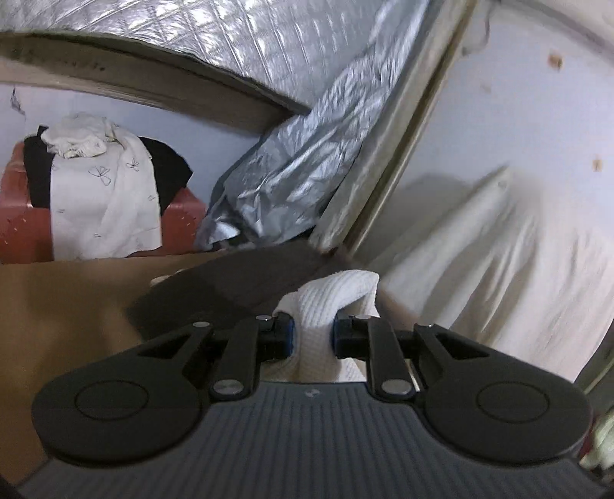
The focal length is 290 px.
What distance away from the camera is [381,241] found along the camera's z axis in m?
1.274

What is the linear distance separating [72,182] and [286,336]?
1.247ft

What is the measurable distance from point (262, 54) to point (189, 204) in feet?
1.196

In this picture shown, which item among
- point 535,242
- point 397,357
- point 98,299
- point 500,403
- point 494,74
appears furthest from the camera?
point 494,74

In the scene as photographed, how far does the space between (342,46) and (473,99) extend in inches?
29.74

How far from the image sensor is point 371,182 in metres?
1.103

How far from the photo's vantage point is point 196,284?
0.325m

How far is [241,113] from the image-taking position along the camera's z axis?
76.5 cm

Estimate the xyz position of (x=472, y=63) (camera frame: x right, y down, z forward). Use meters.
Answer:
(0.799, -0.927, 1.013)

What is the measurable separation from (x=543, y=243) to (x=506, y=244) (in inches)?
5.15

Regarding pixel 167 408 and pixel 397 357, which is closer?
pixel 167 408

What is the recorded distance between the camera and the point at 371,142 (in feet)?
3.302

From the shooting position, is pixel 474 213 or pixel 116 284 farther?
pixel 474 213

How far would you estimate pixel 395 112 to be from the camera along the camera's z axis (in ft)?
3.085

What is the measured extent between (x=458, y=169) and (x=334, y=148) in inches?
22.68

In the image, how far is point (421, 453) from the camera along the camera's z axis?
4.2cm

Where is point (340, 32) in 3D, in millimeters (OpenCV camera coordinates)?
(81, -612, 624)

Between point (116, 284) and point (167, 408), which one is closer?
point (167, 408)

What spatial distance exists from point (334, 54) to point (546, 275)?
0.892 meters

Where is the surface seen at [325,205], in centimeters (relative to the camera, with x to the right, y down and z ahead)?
(5.5, -17.4, 110.1)

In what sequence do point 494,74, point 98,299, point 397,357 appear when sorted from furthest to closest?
1. point 494,74
2. point 98,299
3. point 397,357

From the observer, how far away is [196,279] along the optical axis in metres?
0.332

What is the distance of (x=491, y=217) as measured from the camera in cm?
77.7
